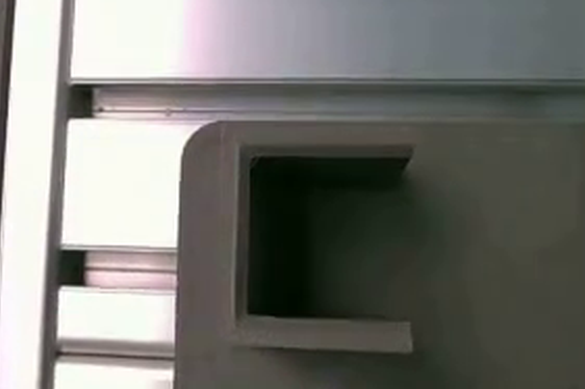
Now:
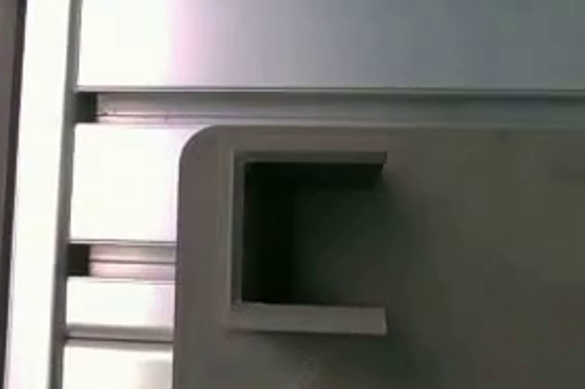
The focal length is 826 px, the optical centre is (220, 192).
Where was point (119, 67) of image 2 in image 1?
[117, 58]
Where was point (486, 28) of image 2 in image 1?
[517, 12]
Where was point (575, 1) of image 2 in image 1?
out of view
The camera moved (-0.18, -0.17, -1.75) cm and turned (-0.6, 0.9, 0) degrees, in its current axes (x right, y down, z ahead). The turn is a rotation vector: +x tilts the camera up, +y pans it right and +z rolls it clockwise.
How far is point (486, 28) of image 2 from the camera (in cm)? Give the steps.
Match in image 1: (517, 12)
Lens distortion: small
With the camera's turn undone = (517, 12) rotated by (0.6, -0.9, 0) degrees = (503, 4)
Parallax in y = 4 - 28 = -24 px
Pixels from centre = 4 - 192 = -188 px
Depth = (focal length * move down - pixels from centre * move ahead) / parallax = (826 * (-0.17) - (-188) * (-1.75)) / (-24) = (-140.42 - 329) / (-24) = -469.42 / (-24) = 19.6 cm
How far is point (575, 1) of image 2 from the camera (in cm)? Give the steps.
Match in image 1: out of view, so can't triangulate
Depth by eye: about 19.7 cm
